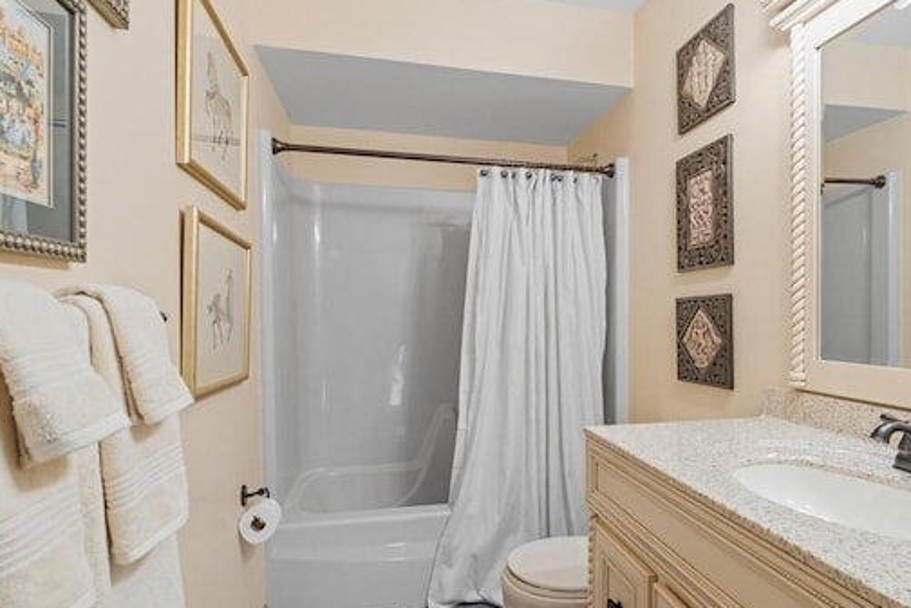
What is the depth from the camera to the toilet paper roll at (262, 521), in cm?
162.6
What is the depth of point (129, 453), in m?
0.669
